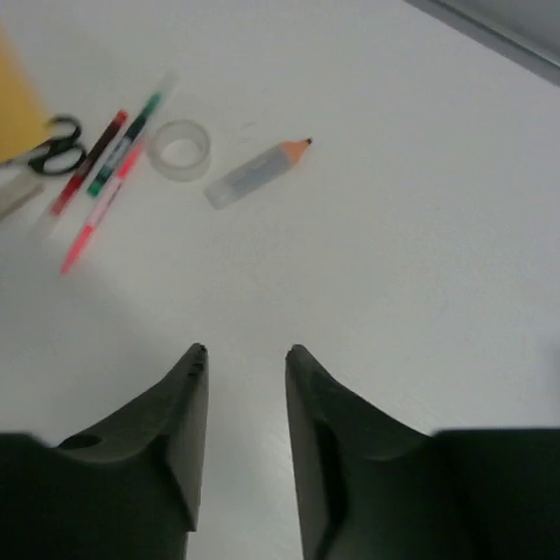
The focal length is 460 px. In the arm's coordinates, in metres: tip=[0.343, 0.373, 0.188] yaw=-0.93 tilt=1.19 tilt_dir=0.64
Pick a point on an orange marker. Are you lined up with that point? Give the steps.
Orange marker: pixel (274, 162)
Where the gripper would land if lowered straight down: (250, 407)
Error right in the image: about 0.023 m
Error up in the image: about 0.206 m
Image right, in the arm's axes = (cos(yaw), sin(yaw)) = (cos(-0.93), sin(-0.93)) = (0.598, -0.802)
Image up, in the arm's axes = (-sin(yaw), cos(yaw)) = (0.802, 0.598)
Move = error right * image right + error up * image up = 0.023 * (0.598, -0.802) + 0.206 * (0.802, 0.598) = (0.179, 0.105) m
Goal = tip + move = (0.343, 0.373) + (0.179, 0.105) = (0.522, 0.478) m
Distance to move = sqrt(0.179^2 + 0.105^2) = 0.208 m
Lined up (within 0.02 m)? 0.208 >= 0.02, so no
